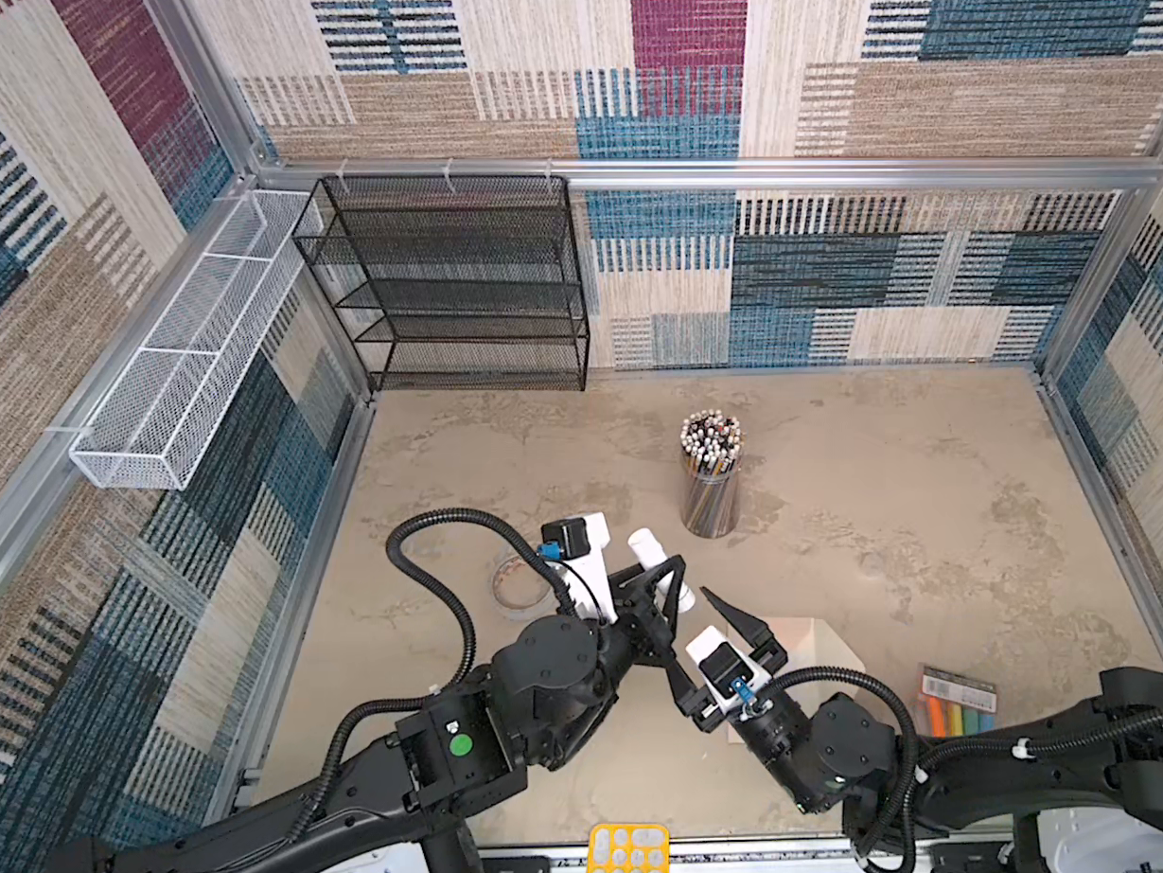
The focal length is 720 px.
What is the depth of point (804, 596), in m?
0.969
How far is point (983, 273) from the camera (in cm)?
112.3
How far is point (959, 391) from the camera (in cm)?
120.7
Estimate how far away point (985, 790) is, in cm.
52.7
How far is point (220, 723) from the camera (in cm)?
88.1
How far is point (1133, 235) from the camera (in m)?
1.031
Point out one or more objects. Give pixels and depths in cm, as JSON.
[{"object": "black wire shelf rack", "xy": [431, 283], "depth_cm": 111.7}, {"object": "white wire mesh basket", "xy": [153, 427], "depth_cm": 71.3}, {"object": "metal cup of pencils", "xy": [710, 440], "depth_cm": 89.3}]
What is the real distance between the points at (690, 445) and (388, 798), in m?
0.518
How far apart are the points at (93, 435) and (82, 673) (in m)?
0.232
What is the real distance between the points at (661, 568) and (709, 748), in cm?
31.3
